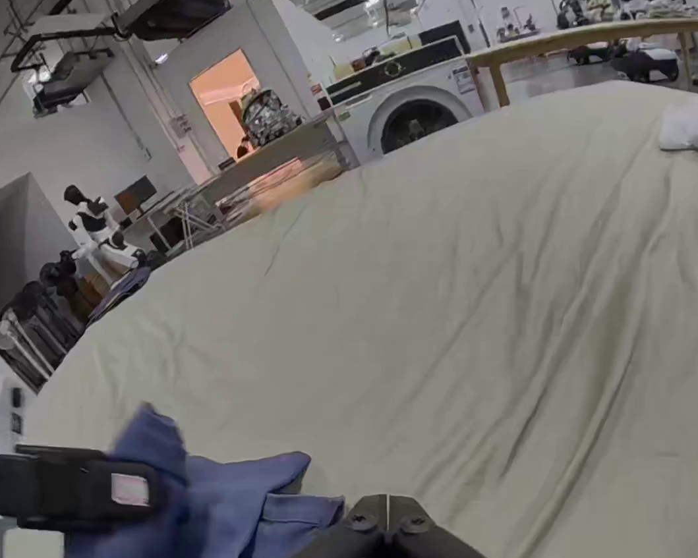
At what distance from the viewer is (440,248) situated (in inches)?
18.22

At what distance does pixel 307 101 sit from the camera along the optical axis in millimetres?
5983

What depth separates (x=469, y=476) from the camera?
0.700 feet

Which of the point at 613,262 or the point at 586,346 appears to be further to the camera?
the point at 613,262

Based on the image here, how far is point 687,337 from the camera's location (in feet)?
0.64

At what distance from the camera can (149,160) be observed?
19.218 feet

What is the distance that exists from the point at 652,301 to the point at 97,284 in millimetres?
5688

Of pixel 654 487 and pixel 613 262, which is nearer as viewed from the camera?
pixel 654 487

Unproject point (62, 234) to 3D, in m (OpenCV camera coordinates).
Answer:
(-4.015, -0.765, 4.310)

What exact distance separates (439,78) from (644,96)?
893 mm

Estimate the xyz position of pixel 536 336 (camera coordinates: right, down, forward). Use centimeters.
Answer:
(15.3, 4.4, 27.8)

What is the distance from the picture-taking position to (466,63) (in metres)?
1.36

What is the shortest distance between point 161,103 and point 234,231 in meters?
6.16

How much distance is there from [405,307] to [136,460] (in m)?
0.29

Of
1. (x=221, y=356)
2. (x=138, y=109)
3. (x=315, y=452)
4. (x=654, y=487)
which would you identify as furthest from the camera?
(x=138, y=109)

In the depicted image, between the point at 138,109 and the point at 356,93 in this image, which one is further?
the point at 138,109

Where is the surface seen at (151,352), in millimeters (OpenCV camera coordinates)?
(-379, 128, 648)

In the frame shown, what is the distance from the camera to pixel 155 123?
18.296 feet

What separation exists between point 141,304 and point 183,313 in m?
0.39

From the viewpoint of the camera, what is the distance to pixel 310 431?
1.033ft

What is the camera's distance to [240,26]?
540.4cm

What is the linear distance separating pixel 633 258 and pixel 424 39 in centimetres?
823.1

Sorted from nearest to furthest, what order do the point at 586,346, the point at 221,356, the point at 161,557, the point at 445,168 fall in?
the point at 161,557 → the point at 586,346 → the point at 221,356 → the point at 445,168
